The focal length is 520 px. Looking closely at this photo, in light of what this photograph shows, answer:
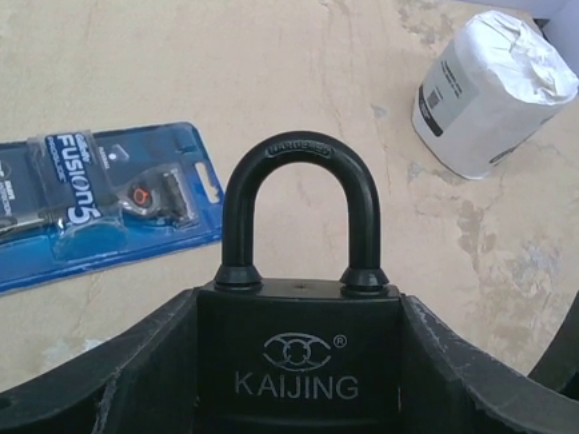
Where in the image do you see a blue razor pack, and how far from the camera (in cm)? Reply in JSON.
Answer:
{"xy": [54, 210], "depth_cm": 32.4}

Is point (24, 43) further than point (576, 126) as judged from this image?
No

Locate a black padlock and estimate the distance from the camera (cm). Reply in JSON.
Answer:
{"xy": [294, 383], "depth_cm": 12.4}

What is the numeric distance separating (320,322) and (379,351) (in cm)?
1.6

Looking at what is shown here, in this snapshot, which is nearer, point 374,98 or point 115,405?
point 115,405

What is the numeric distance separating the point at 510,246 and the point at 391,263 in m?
0.140

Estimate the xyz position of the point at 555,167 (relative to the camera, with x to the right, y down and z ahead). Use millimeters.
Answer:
(301, -56, 567)

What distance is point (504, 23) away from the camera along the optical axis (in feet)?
1.484

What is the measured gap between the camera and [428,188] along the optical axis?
47.8cm

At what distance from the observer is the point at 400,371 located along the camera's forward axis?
124 millimetres

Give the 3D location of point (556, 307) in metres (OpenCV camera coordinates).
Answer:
(0.249, 0.084, 0.463)

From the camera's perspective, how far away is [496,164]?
20.94 inches

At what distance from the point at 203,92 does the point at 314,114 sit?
3.92 inches

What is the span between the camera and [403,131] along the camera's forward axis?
0.504m

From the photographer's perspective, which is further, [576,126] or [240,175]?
[576,126]

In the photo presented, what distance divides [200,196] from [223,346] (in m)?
0.267

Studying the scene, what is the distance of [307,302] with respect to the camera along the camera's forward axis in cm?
12.5

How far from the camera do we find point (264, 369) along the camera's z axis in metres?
0.126

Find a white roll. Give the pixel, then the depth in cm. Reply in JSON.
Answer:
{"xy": [492, 90], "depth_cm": 42.0}

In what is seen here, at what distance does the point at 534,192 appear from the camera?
53.2 centimetres
